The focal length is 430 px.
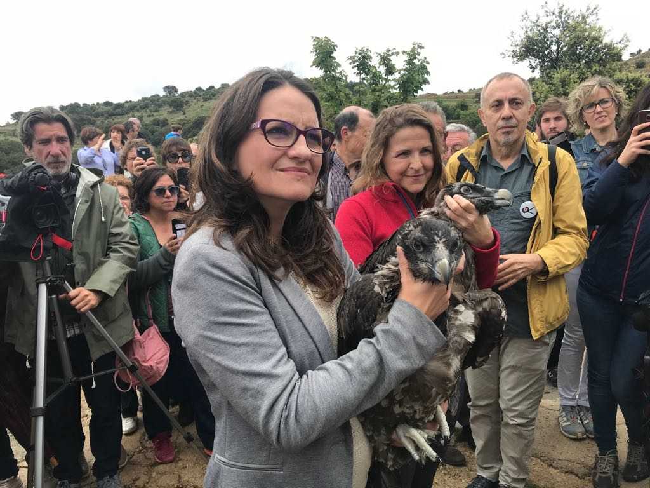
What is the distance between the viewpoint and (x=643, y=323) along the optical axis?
2.92 m

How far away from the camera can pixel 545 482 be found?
13.2ft

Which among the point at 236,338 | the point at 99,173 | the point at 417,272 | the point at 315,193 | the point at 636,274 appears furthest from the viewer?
the point at 99,173

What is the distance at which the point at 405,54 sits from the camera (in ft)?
45.3

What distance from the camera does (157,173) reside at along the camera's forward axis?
4.82 metres

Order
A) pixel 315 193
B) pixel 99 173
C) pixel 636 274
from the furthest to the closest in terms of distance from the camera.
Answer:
1. pixel 99 173
2. pixel 636 274
3. pixel 315 193

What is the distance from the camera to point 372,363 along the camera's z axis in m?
1.38

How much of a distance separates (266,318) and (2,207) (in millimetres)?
3140

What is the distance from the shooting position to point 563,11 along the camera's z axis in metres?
37.8

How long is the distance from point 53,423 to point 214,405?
10.7ft

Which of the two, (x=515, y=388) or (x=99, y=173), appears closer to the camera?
(x=515, y=388)

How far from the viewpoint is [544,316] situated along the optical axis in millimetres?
3453

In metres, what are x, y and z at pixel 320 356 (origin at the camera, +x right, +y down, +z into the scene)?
(-0.02, 0.41, 1.55)

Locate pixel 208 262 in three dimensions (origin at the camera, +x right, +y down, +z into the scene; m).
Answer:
(-0.38, 0.06, 1.39)

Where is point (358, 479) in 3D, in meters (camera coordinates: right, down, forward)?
(0.13, 0.93, 1.68)

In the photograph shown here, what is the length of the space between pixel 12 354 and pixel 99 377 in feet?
2.66

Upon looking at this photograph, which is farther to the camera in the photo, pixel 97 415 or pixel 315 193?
pixel 97 415

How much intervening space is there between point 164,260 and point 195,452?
2236mm

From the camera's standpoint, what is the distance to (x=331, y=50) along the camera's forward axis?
13312 mm

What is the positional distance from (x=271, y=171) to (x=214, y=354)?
68 cm

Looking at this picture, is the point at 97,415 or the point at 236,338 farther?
the point at 97,415

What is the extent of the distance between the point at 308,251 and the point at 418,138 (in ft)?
5.67

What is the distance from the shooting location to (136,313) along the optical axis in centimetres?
454
